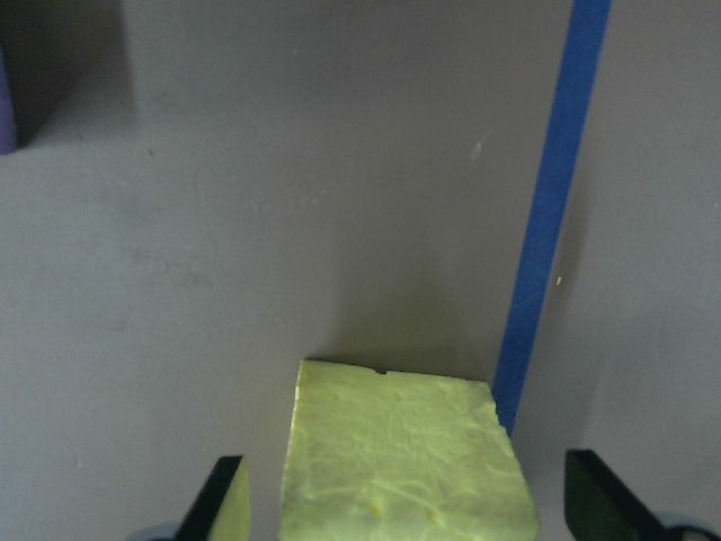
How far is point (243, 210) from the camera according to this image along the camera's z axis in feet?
0.504

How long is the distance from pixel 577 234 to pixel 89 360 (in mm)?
160

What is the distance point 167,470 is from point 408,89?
15.3cm

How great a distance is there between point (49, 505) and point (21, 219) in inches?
4.34

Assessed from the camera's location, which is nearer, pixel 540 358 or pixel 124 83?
pixel 124 83

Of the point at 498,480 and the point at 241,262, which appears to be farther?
the point at 241,262

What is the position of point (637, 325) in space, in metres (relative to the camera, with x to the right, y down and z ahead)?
(0.087, 0.018, 0.167)

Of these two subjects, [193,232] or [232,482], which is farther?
[193,232]

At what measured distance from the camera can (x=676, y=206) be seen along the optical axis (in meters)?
0.154

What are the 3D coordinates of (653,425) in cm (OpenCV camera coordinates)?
(10.0, 5.4, 18.0)

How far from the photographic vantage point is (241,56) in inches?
5.48

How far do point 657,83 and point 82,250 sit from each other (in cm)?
17.2

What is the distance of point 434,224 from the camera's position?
15.5 cm

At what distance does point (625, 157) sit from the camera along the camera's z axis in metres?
0.149

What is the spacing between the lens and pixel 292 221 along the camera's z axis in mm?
155

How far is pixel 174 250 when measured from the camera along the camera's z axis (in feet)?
0.518

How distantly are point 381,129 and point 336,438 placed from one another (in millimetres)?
85

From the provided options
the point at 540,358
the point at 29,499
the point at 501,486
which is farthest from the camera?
the point at 29,499

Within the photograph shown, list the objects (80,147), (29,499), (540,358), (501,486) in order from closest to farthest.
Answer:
1. (501,486)
2. (80,147)
3. (540,358)
4. (29,499)

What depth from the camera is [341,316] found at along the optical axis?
16.6cm

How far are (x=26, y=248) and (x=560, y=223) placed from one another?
0.161 metres

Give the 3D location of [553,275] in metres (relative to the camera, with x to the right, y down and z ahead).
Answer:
(0.058, 0.002, 0.161)

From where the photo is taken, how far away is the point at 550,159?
14.9cm
